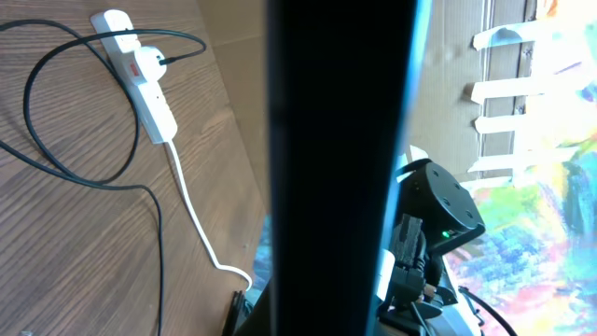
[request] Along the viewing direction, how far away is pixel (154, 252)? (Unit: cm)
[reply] 47.4
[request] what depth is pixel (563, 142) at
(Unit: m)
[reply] 0.949
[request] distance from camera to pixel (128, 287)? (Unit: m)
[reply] 0.409
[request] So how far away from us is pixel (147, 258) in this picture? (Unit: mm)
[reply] 457
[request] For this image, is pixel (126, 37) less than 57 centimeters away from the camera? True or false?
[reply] true
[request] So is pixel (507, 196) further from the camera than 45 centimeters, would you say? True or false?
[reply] true
